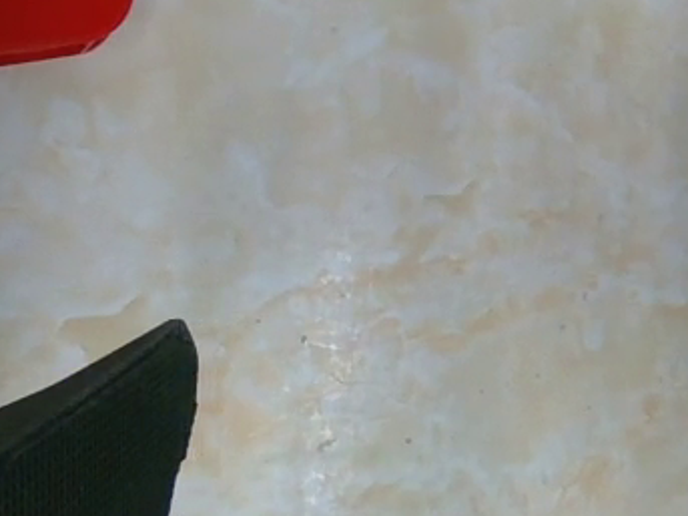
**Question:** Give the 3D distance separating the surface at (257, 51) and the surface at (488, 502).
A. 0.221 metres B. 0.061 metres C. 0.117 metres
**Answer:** A

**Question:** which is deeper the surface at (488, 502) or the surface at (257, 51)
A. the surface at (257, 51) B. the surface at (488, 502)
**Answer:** B

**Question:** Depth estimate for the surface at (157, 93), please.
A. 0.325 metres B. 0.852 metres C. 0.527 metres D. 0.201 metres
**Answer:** A

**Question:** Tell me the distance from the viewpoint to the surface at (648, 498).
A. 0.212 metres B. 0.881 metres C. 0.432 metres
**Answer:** C

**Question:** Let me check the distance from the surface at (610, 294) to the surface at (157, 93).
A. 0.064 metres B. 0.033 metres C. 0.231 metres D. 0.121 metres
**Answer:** C

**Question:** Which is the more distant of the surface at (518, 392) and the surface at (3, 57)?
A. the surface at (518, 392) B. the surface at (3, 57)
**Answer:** A

